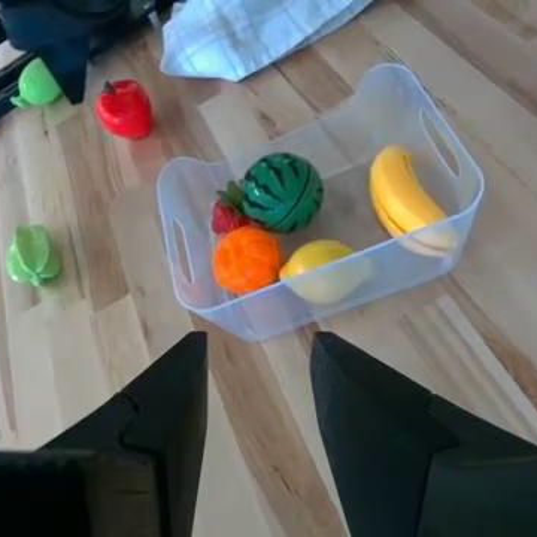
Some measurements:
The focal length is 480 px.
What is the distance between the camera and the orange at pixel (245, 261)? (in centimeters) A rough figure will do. roughly 34 centimeters
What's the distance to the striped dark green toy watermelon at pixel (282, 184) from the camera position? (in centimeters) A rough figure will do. roughly 34 centimeters
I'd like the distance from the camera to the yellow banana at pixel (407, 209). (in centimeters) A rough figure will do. roughly 32 centimeters
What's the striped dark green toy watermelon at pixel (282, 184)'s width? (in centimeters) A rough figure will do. roughly 6 centimeters
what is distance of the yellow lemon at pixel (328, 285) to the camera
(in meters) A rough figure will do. roughly 0.30 meters
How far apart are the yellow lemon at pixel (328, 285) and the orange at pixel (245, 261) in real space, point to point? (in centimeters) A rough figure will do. roughly 6 centimeters
